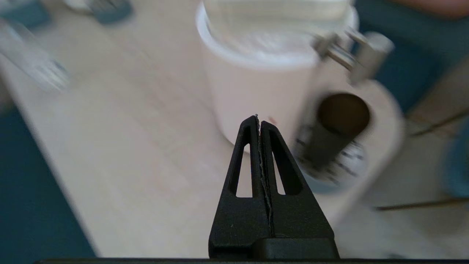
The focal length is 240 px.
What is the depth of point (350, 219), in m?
1.069
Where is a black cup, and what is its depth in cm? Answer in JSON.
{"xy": [342, 117], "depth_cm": 34.2}
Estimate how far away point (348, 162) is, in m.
0.395
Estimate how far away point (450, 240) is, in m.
1.011
